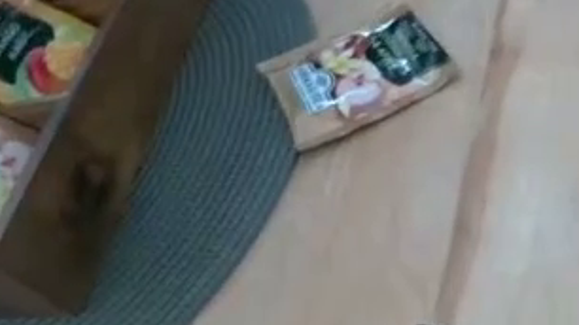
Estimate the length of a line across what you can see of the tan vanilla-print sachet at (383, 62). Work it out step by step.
Real size ≈ 7.3 cm
Opposite edges: (285, 107), (437, 39)
Apparent size = √((437 - 285)² + (107 - 39)²) = 167 px
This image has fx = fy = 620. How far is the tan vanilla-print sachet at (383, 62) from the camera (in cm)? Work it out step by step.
Distance from the camera = focal length · real size / apparent size = 620 · 7.3 / 167 = 27.1 cm
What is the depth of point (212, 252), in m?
0.246
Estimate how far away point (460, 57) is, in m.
0.260
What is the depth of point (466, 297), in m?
0.197
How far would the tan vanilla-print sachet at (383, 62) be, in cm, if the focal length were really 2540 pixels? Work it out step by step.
Distance from the camera = focal length · real size / apparent size = 2540 · 7.3 / 167 = 111.0 cm
